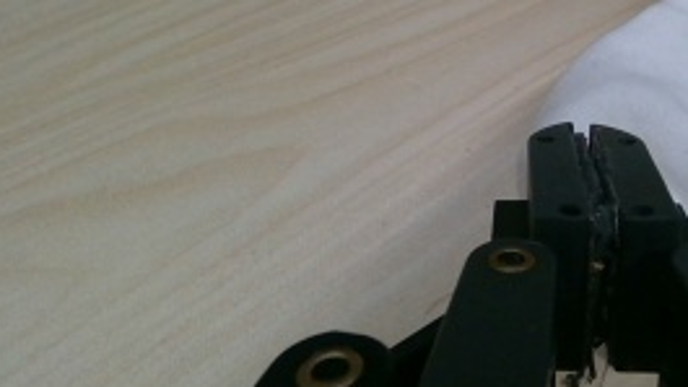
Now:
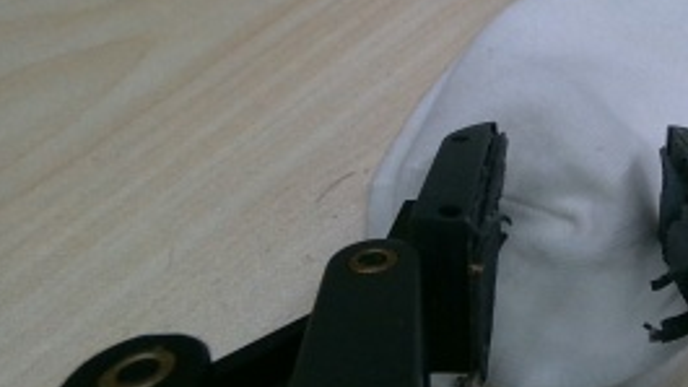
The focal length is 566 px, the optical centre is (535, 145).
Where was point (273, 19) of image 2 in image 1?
[398, 143]
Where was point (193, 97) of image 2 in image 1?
[332, 206]
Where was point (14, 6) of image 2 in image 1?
[196, 106]
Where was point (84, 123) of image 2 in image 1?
[246, 219]
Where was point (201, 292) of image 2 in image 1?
hidden
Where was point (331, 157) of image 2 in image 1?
[438, 274]
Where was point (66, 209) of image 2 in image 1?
[231, 293]
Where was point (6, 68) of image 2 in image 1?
[189, 162]
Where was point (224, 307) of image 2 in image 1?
out of view
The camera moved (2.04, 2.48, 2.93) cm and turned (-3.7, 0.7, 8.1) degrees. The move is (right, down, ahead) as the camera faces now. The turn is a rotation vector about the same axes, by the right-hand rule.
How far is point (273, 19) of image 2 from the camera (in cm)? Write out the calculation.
Same point in image 1: (398, 143)
Lens distortion: small
With the camera's turn undone = (398, 143) rotated by (3.7, -0.7, -8.1) degrees = (389, 126)
Disparity in x = 389 - 273 = 116 px
Pixels from centre = 389 - 535 = -146 px
Depth = (focal length * move right - pixels from centre * move ahead) / disparity = (566 * 2.04 - (-146) * 2.93) / 116 = (1154.64 - (-427.78)) / 116 = 1582.42 / 116 = 13.6 cm
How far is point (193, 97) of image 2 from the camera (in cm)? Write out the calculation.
Same point in image 1: (332, 206)
Lens distortion: small
With the camera's turn undone = (332, 206) rotated by (3.7, -0.7, -8.1) degrees = (334, 198)
Disparity in x = 334 - 193 = 141 px
Pixels from centre = 334 - 535 = -201 px
Depth = (focal length * move right - pixels from centre * move ahead) / disparity = (566 * 2.04 - (-201) * 2.93) / 141 = (1154.64 - (-588.93)) / 141 = 1743.57 / 141 = 12.4 cm
